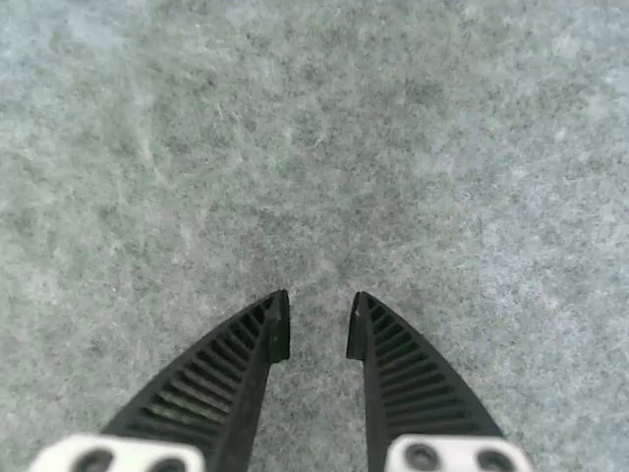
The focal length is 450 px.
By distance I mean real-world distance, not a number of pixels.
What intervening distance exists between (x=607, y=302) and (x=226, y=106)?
0.135m

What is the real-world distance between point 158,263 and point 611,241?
142mm

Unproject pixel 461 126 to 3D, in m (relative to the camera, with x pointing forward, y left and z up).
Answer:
(0.143, -0.048, 0.033)

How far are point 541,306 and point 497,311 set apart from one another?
1.4 centimetres

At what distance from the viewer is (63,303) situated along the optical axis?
5.08 inches

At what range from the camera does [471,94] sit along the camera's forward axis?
14.4 centimetres

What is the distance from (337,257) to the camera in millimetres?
137

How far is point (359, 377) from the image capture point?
5.30 inches

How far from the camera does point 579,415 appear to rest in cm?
13.9

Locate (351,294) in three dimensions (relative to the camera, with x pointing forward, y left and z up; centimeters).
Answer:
(13.6, -1.3, -2.0)

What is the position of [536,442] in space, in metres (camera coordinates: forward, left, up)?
(0.138, -0.070, -0.065)

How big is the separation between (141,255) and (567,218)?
0.436 ft

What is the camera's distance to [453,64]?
144 millimetres

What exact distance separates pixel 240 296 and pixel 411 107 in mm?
79

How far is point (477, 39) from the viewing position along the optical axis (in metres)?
0.145

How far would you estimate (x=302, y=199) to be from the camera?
0.137m

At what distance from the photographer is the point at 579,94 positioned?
0.480ft

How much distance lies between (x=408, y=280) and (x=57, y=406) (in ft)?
0.355
